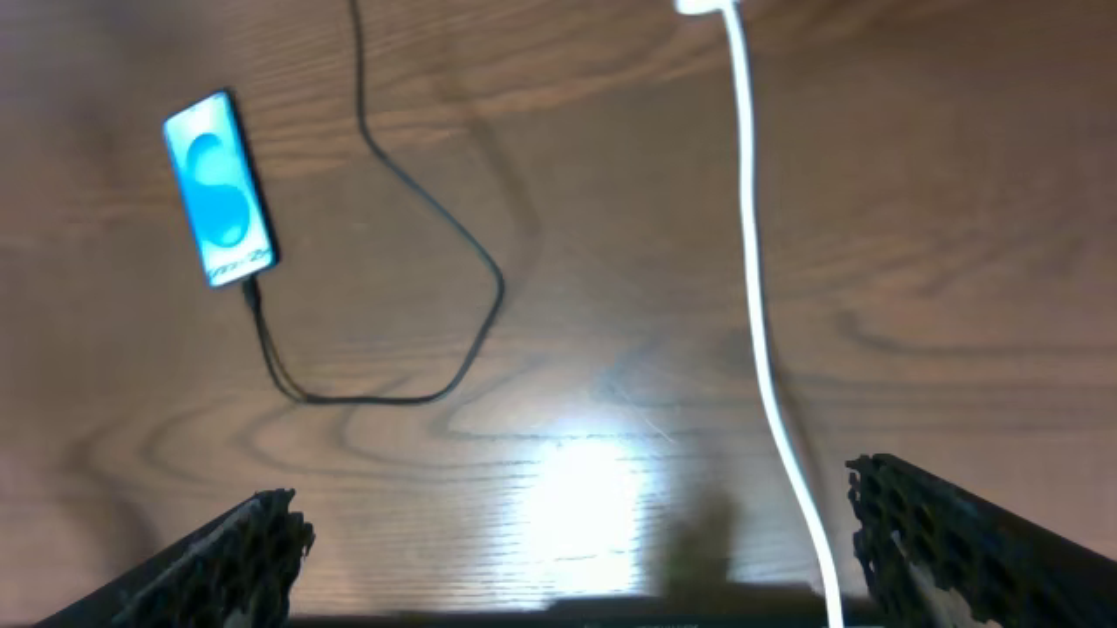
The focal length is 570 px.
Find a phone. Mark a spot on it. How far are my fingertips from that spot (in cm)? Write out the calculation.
Where the fingertips would meet: pixel (551, 519), depth ~ 9.5 cm
Phone: pixel (222, 199), depth ~ 48.3 cm
Forward = object depth - fingertip depth = 48.3 - 9.5 = 38.8 cm
Right of the fingertips ~ -28.3 cm
Down from the fingertips ~ -13.1 cm
Straight-line distance = sqrt(forward**2 + right**2 + down**2) = sqrt(38.8**2 + (-28.3)**2 + (-13.1)**2) = 49.8 cm
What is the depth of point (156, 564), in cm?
6.9
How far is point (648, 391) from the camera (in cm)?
41.4
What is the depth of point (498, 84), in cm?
42.7
